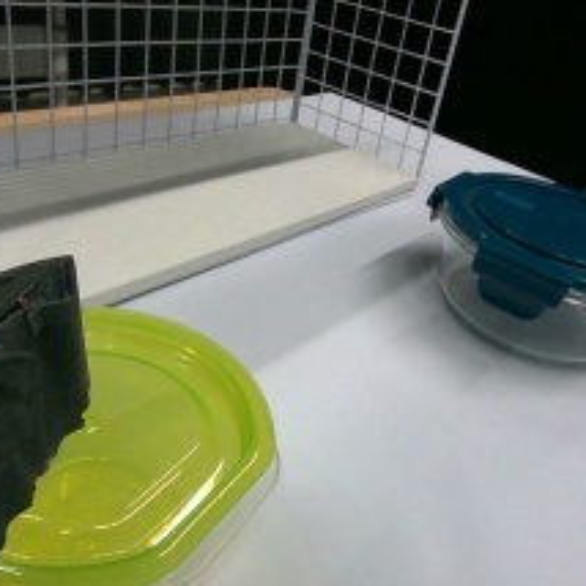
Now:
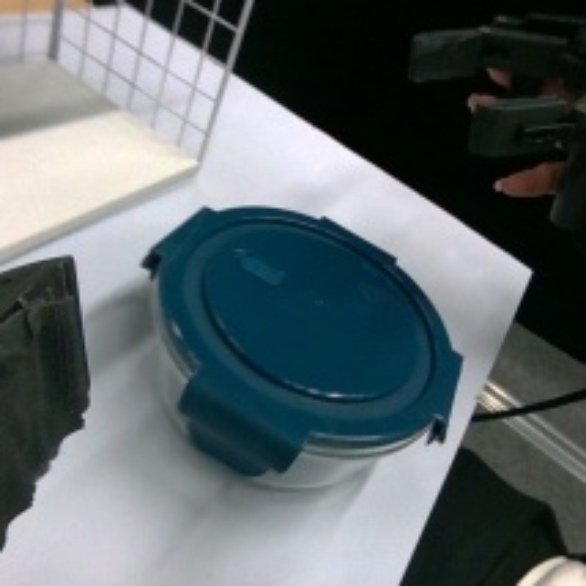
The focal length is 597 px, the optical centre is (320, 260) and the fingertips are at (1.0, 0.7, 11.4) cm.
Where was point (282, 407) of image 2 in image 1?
[550, 264]
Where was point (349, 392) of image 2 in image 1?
out of view
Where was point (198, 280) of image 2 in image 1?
[472, 204]
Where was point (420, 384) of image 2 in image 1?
out of view
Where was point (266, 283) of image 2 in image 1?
[523, 208]
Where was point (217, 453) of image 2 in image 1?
[501, 301]
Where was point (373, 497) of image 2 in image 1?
out of view
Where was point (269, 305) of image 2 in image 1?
[528, 218]
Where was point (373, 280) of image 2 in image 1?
out of view
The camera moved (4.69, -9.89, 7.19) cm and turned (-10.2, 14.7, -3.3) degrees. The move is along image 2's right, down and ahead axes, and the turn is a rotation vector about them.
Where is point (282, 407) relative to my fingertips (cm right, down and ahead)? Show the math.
Same point in image 1: (550, 264)
Lens distortion: small
With the camera's turn undone = (550, 264) rotated by (10.2, -14.7, 3.3) degrees = (391, 168)
Shift in y = 168 − 407 = -239 px
Pixels from centre = 168 − 260 = -92 px
Depth = (focal length × move down − pixels from centre × move ahead) / shift = (597 × (-9.89) − (-92) × 7.19) / (-239) = (-5904.33 − (-661.48)) / (-239) = -5242.85 / (-239) = 21.9 cm
Right of the camera = (x − centre x) × depth / focal length = (282 − 320) × 21.9 / 597 = -1.4 cm
Down from the camera = (y − centre y) × depth / focal length = (407 − 260) × 21.9 / 597 = 5.4 cm
Offset = (right, down, depth) − fingertips = (-1.4, 5.4, 21.9) − (1.0, 0.7, 11.4) = (-2.4, 4.7, 10.5) cm
Between the fingers? no
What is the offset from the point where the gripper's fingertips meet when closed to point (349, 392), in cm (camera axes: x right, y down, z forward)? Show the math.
Same point in image 1: out of view, so can't triangulate
Estimated depth ≈ 24.5 cm
Right of the camera = (x − centre x) × depth / focal length = (349 − 320) × 24.5 / 597 = 1.2 cm
Down from the camera = (y − centre y) × depth / focal length = (392 − 260) × 24.5 / 597 = 5.4 cm
Offset = (right, down, depth) − fingertips = (1.2, 5.4, 24.5) − (1.0, 0.7, 11.4) = (0.2, 4.7, 13.1) cm
Between the fingers? no
